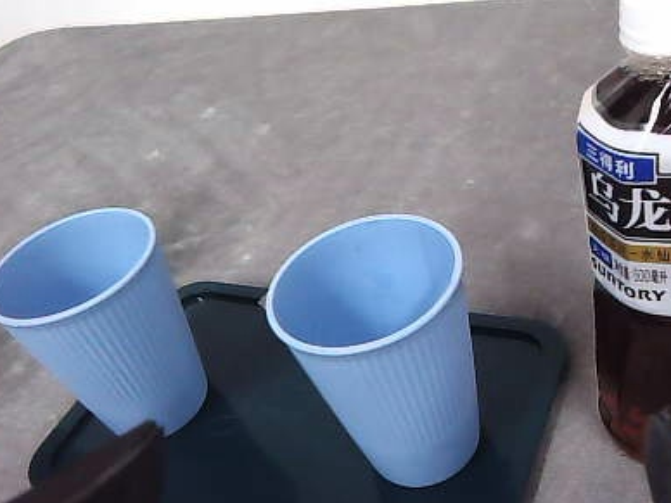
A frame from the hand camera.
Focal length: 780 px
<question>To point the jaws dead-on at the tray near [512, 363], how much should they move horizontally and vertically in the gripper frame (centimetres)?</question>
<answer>right 5.5 cm / down 12.4 cm</answer>
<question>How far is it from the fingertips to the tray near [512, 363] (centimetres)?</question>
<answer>roughly 28.3 cm</answer>
